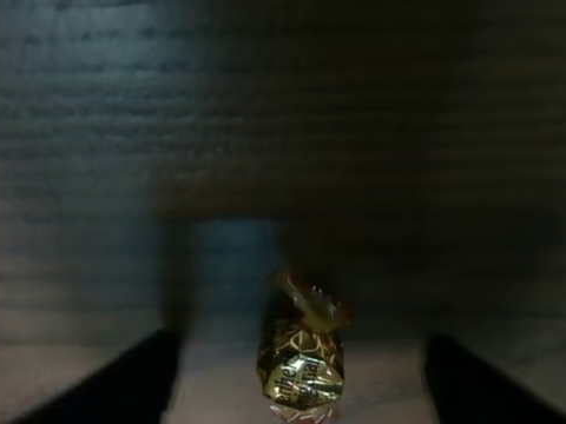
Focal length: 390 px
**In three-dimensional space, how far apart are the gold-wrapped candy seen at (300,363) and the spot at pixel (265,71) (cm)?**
Best guess: 6.2 cm.

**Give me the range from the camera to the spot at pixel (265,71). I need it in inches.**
That's 2.7 in.

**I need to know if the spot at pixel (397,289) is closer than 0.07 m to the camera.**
no

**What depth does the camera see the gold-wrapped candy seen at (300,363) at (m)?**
The camera is 0.087 m from the gold-wrapped candy seen at (300,363).

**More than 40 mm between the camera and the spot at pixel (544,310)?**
yes

